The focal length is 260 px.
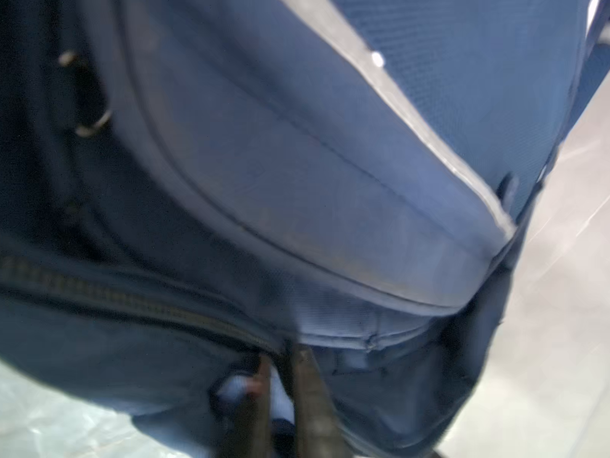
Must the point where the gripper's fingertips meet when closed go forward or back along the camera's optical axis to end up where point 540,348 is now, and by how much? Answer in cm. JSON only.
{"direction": "forward", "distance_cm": 49.4}

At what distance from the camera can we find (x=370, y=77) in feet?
0.205

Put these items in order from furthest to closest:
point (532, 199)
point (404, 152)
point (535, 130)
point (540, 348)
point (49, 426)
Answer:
point (540, 348) > point (532, 199) > point (535, 130) > point (49, 426) > point (404, 152)

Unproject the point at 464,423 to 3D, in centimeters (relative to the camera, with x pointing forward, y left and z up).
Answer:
(67.0, -37.9, -43.7)

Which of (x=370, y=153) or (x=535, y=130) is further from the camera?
(x=535, y=130)

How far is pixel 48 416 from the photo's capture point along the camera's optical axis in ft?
0.332

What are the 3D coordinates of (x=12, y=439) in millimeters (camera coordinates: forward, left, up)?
(96, 118, -79)

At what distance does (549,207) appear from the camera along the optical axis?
23.31 inches

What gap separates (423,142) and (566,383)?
74.0 cm

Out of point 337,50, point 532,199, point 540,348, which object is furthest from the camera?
point 540,348

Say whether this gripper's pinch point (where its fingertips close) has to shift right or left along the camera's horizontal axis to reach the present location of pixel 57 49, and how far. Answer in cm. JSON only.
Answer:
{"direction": "left", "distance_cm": 4.1}

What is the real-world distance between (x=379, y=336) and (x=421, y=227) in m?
0.053

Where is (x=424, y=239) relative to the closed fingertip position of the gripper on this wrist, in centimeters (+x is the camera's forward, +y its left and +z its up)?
(1.2, -5.6, 4.4)

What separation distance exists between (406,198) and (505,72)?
61 mm

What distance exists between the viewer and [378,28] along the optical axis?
6.2 centimetres

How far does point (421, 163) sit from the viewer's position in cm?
8.5

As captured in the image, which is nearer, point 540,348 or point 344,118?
point 344,118

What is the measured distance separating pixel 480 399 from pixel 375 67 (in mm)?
814

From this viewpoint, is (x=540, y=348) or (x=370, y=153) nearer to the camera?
(x=370, y=153)

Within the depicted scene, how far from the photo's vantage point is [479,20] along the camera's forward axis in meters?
0.085

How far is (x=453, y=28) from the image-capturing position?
0.078 meters

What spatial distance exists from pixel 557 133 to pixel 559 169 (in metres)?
0.583

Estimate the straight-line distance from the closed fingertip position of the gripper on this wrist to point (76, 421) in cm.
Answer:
10.1

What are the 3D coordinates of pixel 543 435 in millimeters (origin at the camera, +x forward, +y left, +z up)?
(579, -476, -389)

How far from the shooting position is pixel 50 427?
0.103 meters

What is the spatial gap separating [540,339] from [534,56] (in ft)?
2.244

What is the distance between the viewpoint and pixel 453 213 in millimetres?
110
